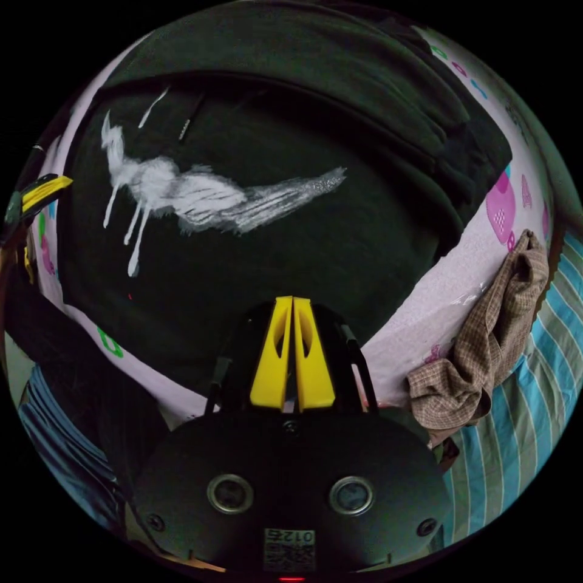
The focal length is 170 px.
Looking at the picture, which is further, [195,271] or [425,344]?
[425,344]

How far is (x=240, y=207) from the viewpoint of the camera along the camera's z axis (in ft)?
0.410

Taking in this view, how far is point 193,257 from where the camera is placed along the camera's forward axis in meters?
0.144

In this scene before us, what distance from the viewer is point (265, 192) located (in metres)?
0.120

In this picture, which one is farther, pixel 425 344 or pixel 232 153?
pixel 425 344

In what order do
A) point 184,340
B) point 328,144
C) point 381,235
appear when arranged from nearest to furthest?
point 328,144
point 381,235
point 184,340

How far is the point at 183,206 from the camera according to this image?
0.121m

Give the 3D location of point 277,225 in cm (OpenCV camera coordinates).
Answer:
(-1.3, -5.9, 13.2)

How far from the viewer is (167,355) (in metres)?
0.209

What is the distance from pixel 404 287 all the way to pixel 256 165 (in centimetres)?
17.9

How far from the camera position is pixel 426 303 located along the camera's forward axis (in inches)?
7.01

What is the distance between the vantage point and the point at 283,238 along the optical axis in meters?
0.137

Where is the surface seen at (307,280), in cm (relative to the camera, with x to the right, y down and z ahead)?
(1.3, -1.4, 15.4)

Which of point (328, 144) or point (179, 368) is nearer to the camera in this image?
point (328, 144)

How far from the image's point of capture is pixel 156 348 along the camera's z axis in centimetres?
20.4

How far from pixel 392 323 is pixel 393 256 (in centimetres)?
9.1

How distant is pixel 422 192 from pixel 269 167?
12.7 centimetres

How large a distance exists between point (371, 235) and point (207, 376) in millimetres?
280

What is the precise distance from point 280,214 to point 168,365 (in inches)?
11.02

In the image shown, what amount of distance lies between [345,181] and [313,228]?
1.87 inches

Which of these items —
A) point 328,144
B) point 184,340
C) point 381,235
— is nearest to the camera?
point 328,144

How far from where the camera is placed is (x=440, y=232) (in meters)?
0.121

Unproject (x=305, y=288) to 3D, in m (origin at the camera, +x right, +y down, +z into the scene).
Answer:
(0.012, -0.008, 0.158)
